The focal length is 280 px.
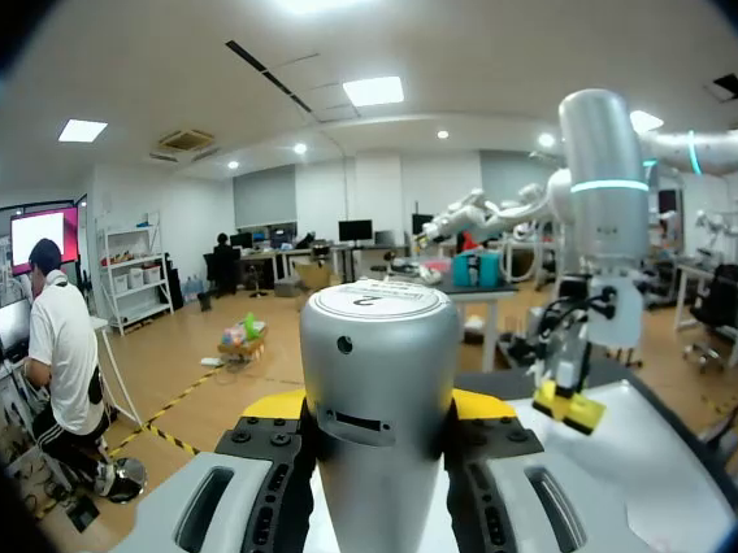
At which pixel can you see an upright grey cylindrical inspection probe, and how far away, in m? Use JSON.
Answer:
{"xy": [378, 344], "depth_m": 0.066}

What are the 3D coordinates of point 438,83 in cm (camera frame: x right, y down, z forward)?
(72.4, -210.2, 238.8)

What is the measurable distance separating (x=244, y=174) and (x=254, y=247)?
5.282ft

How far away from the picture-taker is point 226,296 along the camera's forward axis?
4662 mm

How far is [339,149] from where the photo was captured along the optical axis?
177.88 inches

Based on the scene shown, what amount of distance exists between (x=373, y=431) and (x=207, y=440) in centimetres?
175.6

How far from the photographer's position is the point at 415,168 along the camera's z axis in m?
4.711

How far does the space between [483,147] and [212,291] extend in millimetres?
5716

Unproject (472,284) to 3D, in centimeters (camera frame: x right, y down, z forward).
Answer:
(52.5, 4.4, 133.6)

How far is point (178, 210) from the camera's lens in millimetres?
4100

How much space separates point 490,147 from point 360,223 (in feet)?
9.217

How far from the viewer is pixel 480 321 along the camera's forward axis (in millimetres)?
2562

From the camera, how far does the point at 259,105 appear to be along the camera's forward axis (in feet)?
8.348

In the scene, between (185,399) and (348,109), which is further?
(348,109)

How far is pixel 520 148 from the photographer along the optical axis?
13.723 feet

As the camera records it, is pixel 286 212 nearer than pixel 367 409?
No

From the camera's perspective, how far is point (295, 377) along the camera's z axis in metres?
2.004

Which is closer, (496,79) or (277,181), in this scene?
(496,79)
